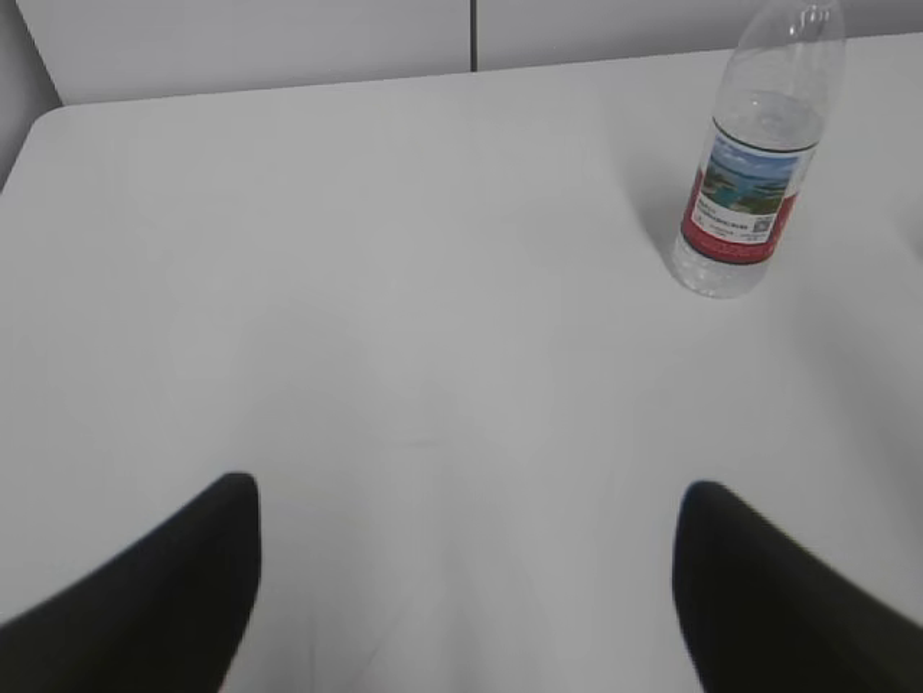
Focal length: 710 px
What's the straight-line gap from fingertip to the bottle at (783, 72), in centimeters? 35.3 cm
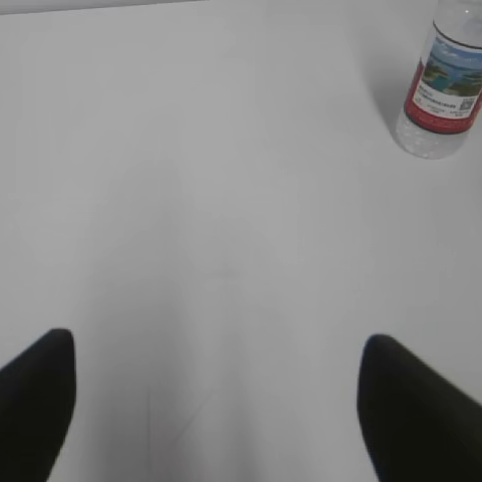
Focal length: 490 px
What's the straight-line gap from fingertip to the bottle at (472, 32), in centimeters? 34.9 cm
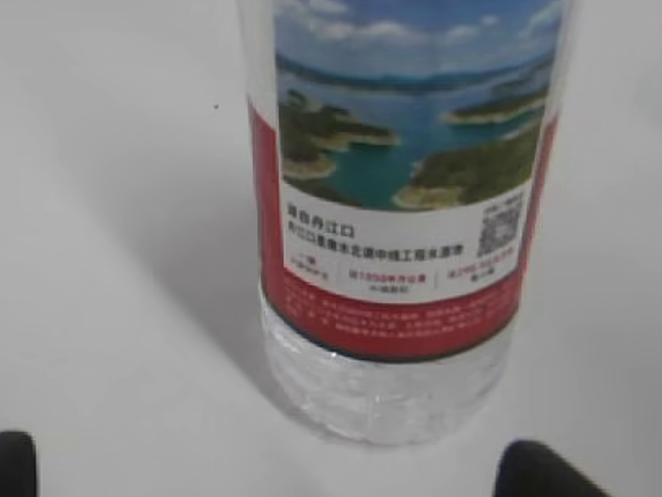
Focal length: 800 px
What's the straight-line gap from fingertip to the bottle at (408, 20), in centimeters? 7.1 cm
